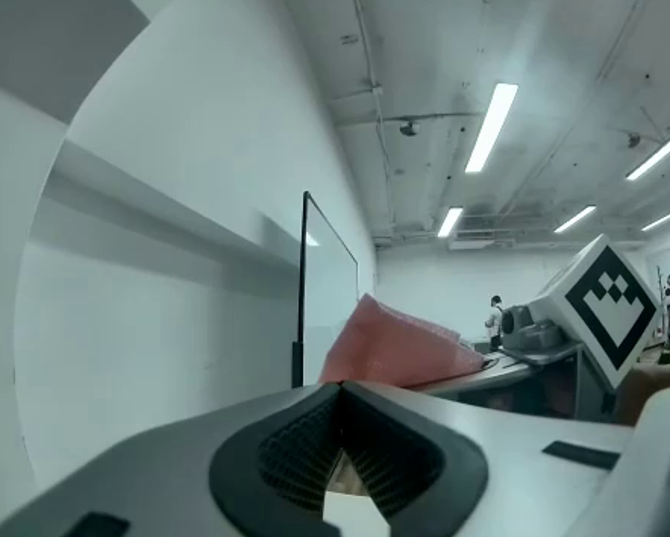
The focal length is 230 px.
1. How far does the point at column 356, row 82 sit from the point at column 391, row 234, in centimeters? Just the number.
362
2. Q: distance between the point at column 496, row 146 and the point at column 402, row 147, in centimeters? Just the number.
133
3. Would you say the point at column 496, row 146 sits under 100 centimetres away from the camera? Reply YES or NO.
NO
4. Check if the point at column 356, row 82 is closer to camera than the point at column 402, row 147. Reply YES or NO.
YES
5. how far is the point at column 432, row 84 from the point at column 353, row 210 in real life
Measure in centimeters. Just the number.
165
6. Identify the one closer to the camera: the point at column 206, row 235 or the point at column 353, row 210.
point at column 206, row 235
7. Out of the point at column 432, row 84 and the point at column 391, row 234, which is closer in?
point at column 432, row 84
